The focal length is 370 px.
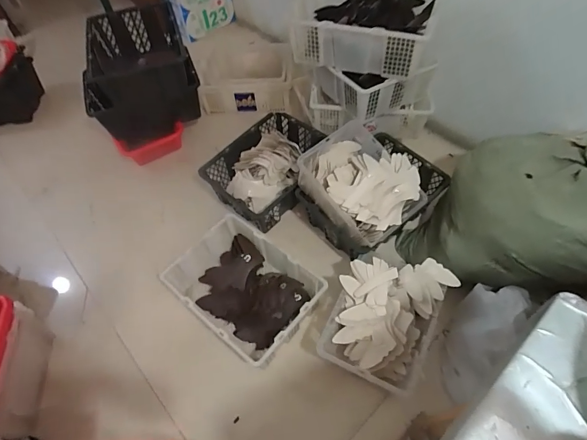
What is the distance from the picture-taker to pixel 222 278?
135.1cm

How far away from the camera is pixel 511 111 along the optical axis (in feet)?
4.450

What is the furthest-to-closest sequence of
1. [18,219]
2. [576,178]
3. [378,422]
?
[18,219], [378,422], [576,178]

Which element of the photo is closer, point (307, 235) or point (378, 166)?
point (378, 166)

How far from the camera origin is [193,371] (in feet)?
4.347

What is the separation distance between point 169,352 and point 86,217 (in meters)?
1.185

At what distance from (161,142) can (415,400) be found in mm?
1492

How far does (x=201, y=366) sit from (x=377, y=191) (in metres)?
0.874

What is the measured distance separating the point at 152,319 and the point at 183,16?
1.726 meters

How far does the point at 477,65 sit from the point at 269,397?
52.35 inches

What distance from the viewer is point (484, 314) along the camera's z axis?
43.06 inches

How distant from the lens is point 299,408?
46.86 inches

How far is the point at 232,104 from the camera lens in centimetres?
190.7

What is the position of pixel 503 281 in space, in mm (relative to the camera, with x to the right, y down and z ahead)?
(651, 190, 1154)

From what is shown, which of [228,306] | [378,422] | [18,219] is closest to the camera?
[378,422]

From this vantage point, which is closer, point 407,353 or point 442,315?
point 407,353

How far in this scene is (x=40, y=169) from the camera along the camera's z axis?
2.093 meters

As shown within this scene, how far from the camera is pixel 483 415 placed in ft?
1.645

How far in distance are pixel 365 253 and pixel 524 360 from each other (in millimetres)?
727

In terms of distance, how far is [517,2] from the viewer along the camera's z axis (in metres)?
1.153

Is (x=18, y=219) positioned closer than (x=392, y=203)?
No

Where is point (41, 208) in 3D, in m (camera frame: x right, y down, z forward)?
(-1.402, -0.064, 2.069)

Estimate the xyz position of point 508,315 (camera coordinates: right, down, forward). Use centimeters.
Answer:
(58.4, 26.0, 101.3)
